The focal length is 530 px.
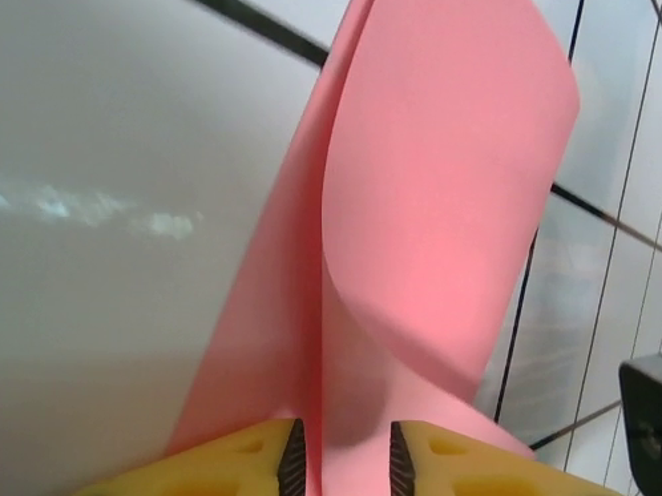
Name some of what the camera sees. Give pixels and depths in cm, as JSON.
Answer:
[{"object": "paper", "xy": [451, 128], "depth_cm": 12.5}]

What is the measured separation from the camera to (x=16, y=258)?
6.2cm

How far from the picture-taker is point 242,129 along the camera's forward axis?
0.268 feet

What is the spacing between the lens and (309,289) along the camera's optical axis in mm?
99

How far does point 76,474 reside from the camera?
7.1cm

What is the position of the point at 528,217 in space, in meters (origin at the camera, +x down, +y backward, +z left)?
(-0.010, -0.167, -0.063)

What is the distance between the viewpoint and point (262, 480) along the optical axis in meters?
0.07

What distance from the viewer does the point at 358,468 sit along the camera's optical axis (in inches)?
4.67

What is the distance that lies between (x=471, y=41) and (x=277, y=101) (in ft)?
0.21

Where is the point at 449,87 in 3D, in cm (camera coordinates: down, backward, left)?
(-3.7, -12.2, -2.8)

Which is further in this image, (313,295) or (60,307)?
(313,295)

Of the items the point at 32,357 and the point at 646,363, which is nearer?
the point at 32,357

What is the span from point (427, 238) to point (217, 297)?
59mm

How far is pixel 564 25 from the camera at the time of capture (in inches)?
6.49

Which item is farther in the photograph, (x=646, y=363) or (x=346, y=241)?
(x=646, y=363)

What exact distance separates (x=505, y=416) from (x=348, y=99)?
13.5 centimetres

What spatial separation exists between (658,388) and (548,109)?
8.8 cm

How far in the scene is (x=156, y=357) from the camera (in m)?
0.08
